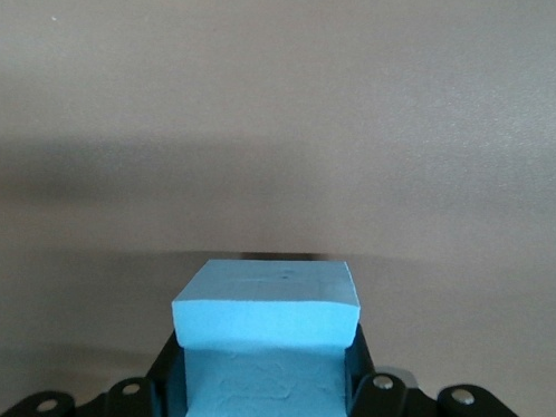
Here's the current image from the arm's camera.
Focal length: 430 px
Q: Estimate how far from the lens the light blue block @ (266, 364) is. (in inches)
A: Roughly 5.7 inches
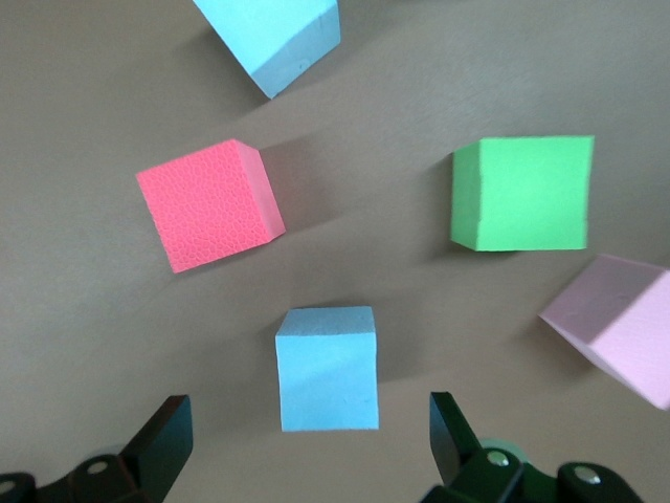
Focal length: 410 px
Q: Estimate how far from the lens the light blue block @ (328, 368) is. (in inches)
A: Roughly 9.4 inches
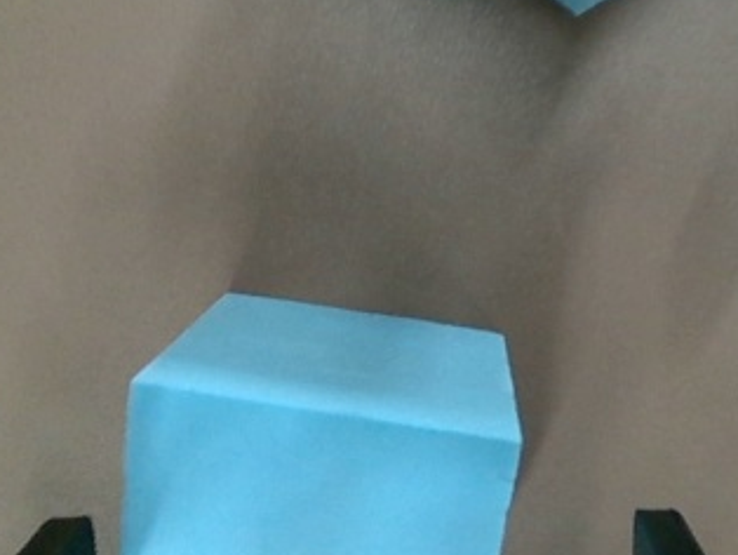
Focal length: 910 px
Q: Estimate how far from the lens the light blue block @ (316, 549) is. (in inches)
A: Roughly 5.6 inches
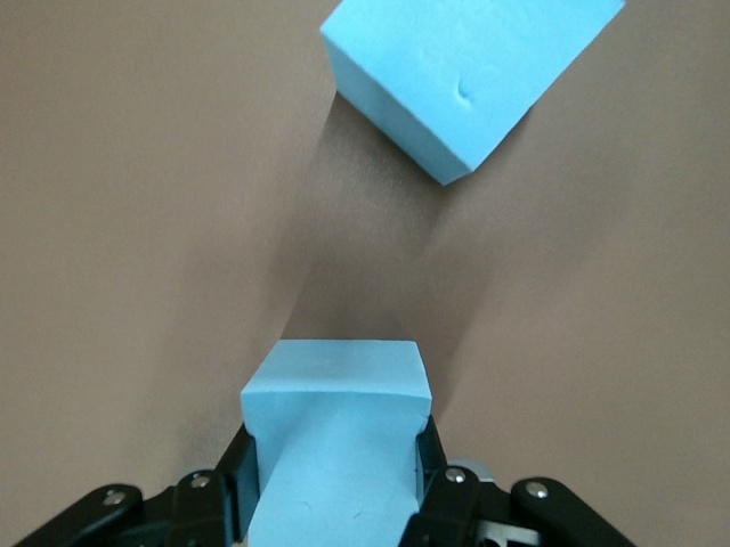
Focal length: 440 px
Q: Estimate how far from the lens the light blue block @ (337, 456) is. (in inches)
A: Roughly 5.4 inches
